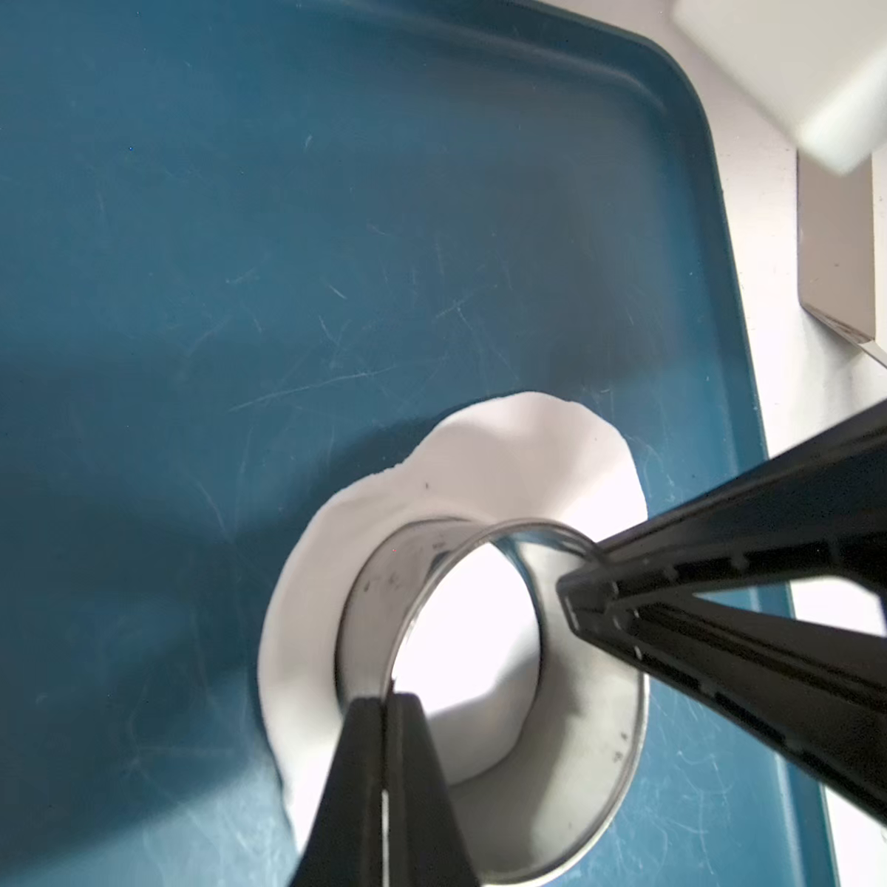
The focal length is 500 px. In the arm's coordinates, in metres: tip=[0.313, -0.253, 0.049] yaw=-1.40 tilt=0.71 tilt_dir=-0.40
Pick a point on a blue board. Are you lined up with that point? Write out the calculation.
Blue board: pixel (173, 245)
Where the gripper would land if lowered vertically: (362, 685)
Offset right in the image ≈ -0.042 m
Offset up in the image ≈ 0.092 m
Image right, in the arm's axes = (cos(yaw), sin(yaw)) = (cos(-1.40), sin(-1.40)) = (0.170, -0.985)
Image up, in the arm's axes = (-sin(yaw), cos(yaw)) = (0.985, 0.170)
Move = offset right · image right + offset up · image up = -0.042 · (0.170, -0.985) + 0.092 · (0.985, 0.170) = (0.083, 0.057) m
New position = tip + move = (0.313, -0.253) + (0.083, 0.057) = (0.396, -0.196) m
Distance to move = √(0.083² + 0.057²) = 0.101 m
Lined up (within 0.02 m)? 0.101 ≥ 0.02, so no
